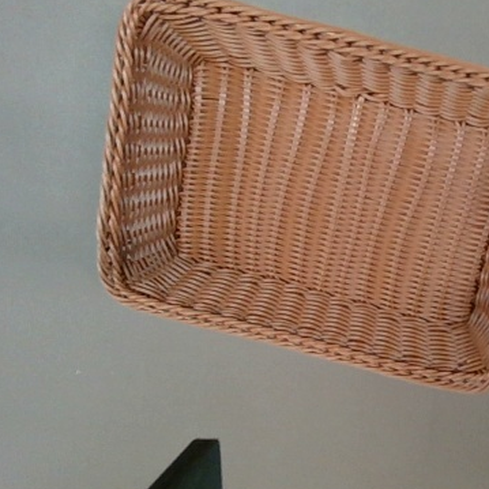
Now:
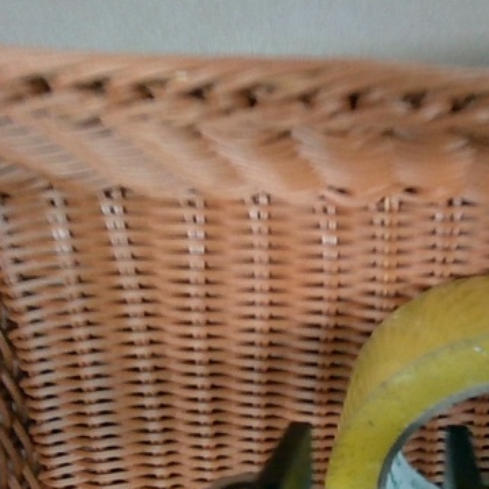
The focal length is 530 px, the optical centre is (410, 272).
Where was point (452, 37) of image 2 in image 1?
[397, 37]
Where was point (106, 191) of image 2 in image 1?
[247, 69]
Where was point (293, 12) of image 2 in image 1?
[337, 15]
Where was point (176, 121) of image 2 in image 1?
[290, 40]
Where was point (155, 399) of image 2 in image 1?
[241, 166]
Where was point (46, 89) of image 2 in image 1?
[254, 21]
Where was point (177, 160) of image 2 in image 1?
[283, 57]
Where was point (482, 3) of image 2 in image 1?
[410, 26]
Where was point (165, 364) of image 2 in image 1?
[250, 151]
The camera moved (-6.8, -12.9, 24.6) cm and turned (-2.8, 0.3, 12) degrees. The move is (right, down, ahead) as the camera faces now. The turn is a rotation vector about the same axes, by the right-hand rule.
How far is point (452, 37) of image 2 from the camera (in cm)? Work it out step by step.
Match in image 1: (397, 37)
Lens distortion: small
Corrected for the turn = (397, 37) rotated by (2.8, -0.3, -12) degrees = (341, 14)
Shift in x = 341 - 452 = -111 px
Pixels from centre = 341 - 410 = -69 px
Depth = (focal length × move right - pixels from centre × move ahead) / shift = (530 × (-6.8) - (-69) × 24.6) / (-111) = (-3604 - (-1697.4)) / (-111) = -1906.6 / (-111) = 17.2 cm
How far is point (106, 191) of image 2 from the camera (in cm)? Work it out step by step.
Match in image 1: (247, 69)
Lens distortion: small
Corrected for the turn = (247, 69) rotated by (2.8, -0.3, -12) degrees = (199, 78)
Shift in y = 78 - 191 = -113 px
Pixels from centre = 78 - 272 = -194 px
Depth = (focal length × move down - pixels from centre × move ahead) / shift = (530 × (-12.9) - (-194) × 24.6) / (-113) = (-6837 - (-4772.4)) / (-113) = -2064.6 / (-113) = 18.3 cm
